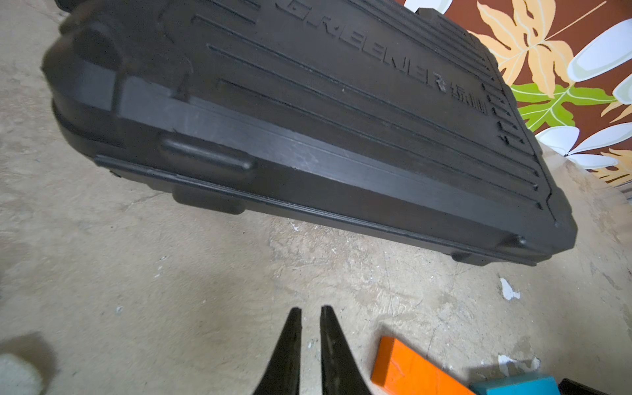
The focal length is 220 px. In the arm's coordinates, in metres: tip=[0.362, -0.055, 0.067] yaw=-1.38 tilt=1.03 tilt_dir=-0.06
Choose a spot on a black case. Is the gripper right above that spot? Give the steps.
Black case: at (334, 113)
Where the gripper would land: (279, 321)
Gap right in the picture ~ 0.003 m
Gap up in the picture ~ 0.095 m
Picture right, in the arm's axes = (cos(yaw), sin(yaw)) = (cos(-1.38), sin(-1.38)) = (0.190, -0.982)
Picture up, in the arm's axes = (-sin(yaw), cos(yaw)) = (0.982, 0.190)
Move = gap right * picture right + gap up * picture up = 0.003 * (0.190, -0.982) + 0.095 * (0.982, 0.190) = (0.094, 0.015) m
Target = tip + move = (0.362, -0.055) + (0.094, 0.015) = (0.456, -0.040) m
Length of the move = sqrt(0.094**2 + 0.015**2) = 0.095 m
Lined up (within 0.02 m)? 0.095 >= 0.02, so no
